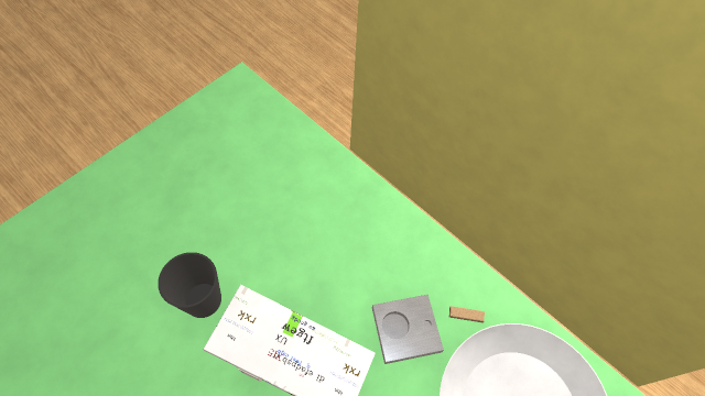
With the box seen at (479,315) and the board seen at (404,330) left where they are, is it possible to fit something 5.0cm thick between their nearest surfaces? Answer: No
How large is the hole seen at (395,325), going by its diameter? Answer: Approx. 4.0cm
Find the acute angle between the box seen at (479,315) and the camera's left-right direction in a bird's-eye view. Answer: Approx. 9 degrees
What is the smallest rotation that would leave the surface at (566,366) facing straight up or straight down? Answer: Approx. 33 degrees
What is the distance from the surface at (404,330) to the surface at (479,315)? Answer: Approx. 11.4cm
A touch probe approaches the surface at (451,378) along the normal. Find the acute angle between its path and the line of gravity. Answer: Approx. 38 degrees
